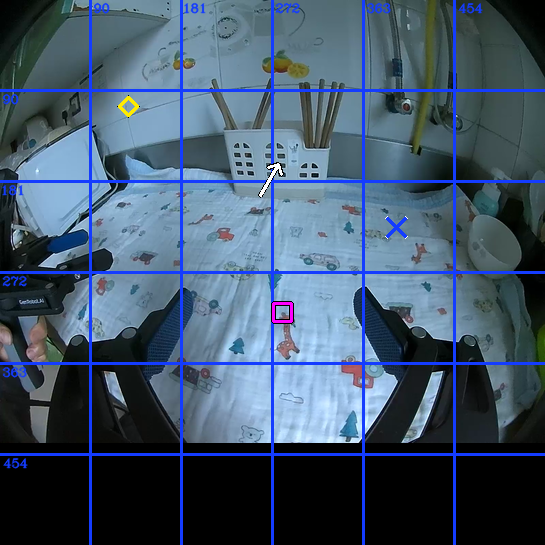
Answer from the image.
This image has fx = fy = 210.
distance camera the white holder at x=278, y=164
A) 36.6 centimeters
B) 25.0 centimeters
A)
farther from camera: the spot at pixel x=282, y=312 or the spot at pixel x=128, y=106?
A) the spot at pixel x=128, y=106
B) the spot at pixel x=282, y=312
A)
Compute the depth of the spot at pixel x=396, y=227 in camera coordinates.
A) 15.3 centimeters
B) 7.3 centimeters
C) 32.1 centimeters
C)
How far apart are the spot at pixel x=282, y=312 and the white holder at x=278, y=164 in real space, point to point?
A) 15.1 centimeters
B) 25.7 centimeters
B)
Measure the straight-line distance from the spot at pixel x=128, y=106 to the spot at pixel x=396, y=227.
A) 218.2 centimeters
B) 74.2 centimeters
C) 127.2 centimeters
B)
